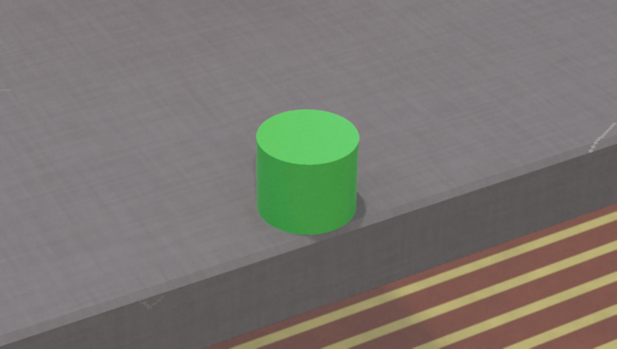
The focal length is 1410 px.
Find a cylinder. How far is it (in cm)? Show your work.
Location: (307, 171)
Opposite edges: (307, 110), (307, 234)
Apparent size = 234 − 110 = 124 px
Real size ≈ 3.9 cm
Depth = focal length × real size ÷ apparent size = 1410 × 3.9 ÷ 124 = 44.3 cm
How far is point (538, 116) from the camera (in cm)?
48.5
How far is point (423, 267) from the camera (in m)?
0.457
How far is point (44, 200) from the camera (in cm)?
43.9
